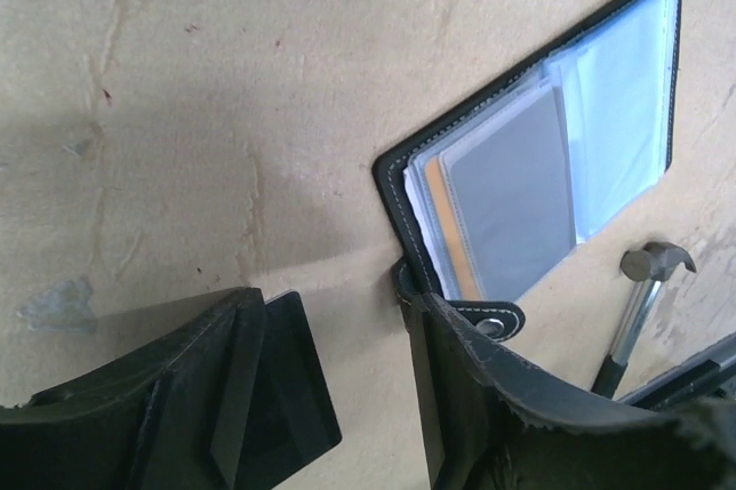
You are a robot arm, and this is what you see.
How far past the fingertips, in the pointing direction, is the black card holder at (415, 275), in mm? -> roughly 25mm
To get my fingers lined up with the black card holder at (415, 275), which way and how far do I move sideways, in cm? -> right 2.8cm
